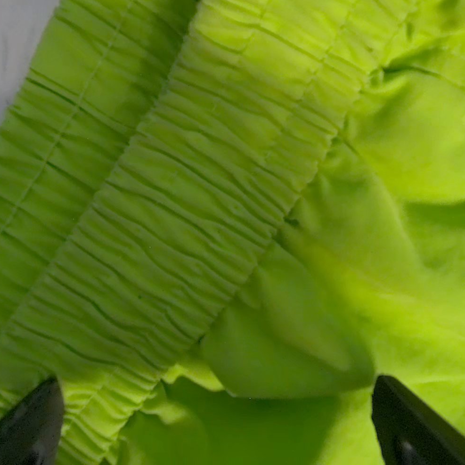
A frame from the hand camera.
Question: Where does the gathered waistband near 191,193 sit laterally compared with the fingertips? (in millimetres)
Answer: 6 mm left.

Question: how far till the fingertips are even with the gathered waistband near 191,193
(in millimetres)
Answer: Approximately 18 mm.

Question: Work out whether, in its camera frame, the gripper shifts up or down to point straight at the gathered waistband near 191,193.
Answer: Up.

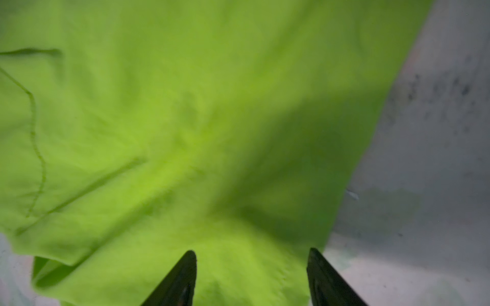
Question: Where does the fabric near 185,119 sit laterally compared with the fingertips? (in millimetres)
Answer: 38 mm left.

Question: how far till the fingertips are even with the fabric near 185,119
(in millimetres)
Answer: Approximately 47 mm.

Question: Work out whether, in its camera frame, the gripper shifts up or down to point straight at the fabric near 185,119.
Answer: Up.

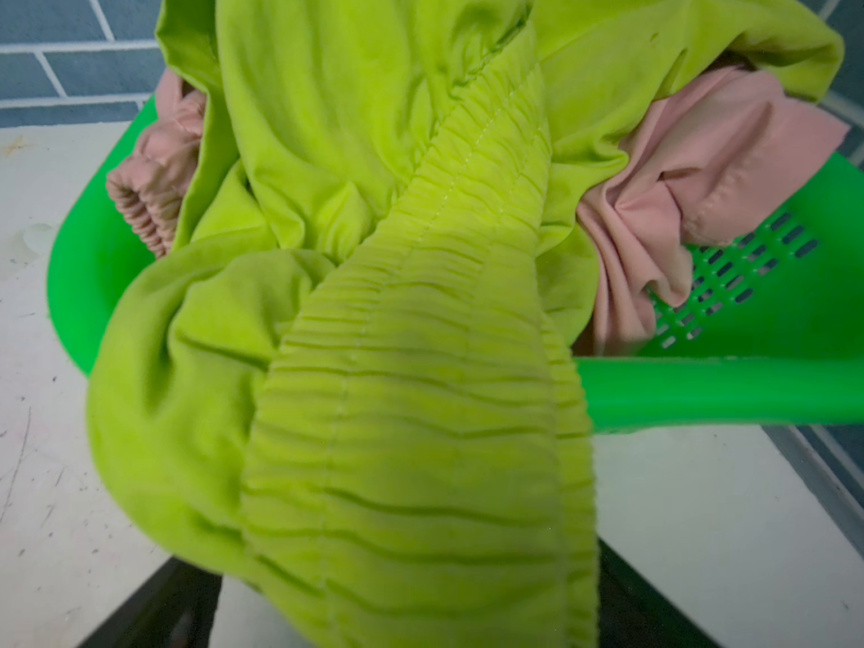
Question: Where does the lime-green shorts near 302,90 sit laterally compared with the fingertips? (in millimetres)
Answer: 22 mm left.

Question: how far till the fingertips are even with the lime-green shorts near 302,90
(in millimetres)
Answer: Approximately 70 mm.

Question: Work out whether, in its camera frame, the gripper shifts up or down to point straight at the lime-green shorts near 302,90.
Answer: Up.

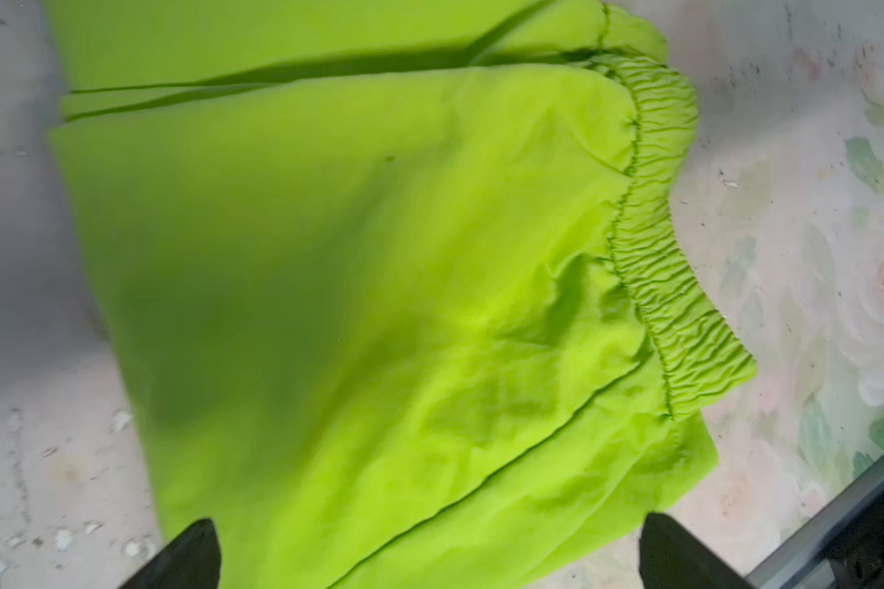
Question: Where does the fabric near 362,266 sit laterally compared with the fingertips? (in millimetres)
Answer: 26 mm left.

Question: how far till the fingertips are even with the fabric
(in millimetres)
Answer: Approximately 104 mm.

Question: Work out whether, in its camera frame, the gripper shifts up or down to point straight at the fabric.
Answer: Up.

